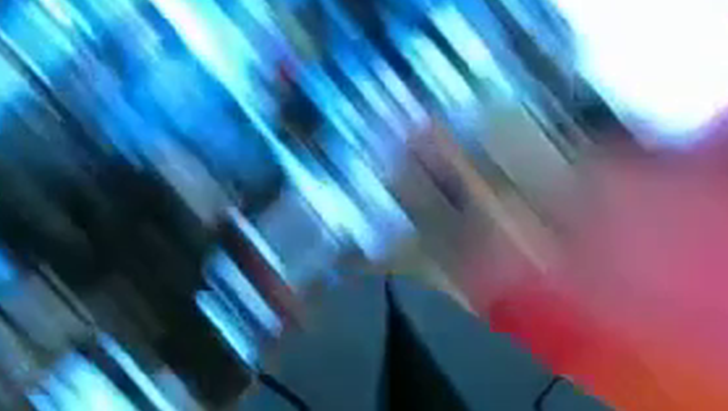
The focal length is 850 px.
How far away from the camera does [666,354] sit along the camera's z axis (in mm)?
492

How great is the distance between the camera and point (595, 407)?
7.3 centimetres

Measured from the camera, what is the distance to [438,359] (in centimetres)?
8.1

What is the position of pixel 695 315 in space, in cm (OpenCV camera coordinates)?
(19.0, 6.3, 50.3)

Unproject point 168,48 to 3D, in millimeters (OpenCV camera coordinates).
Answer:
(-462, -371, 1980)

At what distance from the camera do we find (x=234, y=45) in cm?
200.4

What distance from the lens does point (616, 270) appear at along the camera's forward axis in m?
0.609

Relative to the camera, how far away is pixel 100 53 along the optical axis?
194.7 centimetres

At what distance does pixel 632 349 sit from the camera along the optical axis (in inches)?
20.38

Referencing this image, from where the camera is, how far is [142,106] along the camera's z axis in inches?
77.39

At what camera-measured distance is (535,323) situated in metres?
0.614

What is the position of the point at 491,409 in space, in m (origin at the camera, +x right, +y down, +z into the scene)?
(0.010, 0.017, 0.071)
